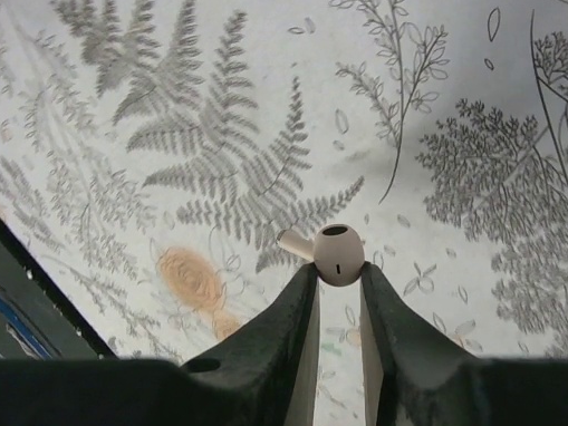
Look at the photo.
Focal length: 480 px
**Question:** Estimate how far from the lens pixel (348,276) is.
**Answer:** Depth: 13.9 centimeters.

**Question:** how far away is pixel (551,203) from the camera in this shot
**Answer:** Around 14.8 centimeters.

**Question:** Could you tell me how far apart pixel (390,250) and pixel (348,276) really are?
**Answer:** Looks like 5.4 centimeters.

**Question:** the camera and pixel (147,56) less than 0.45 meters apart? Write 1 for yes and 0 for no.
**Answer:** 1

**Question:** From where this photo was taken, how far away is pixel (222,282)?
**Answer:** Somewhere near 24.6 centimeters.

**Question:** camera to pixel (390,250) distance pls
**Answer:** That's 18.8 centimeters.

